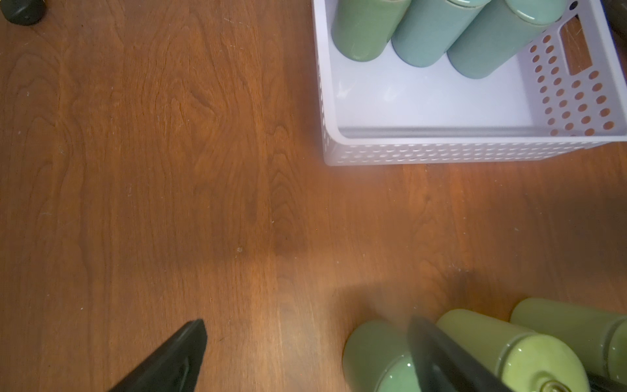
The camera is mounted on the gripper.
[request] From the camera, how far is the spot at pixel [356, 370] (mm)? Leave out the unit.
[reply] 199
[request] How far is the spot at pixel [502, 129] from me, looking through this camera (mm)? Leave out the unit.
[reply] 306
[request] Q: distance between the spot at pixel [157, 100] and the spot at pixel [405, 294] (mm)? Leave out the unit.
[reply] 357
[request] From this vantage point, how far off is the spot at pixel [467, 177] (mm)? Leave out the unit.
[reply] 289
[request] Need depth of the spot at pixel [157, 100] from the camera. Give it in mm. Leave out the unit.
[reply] 255
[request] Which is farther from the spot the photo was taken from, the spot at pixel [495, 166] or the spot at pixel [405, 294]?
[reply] spot at pixel [495, 166]
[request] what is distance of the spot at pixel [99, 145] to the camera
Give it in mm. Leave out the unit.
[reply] 239
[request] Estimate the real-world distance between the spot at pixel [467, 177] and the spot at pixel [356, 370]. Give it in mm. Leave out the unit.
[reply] 255
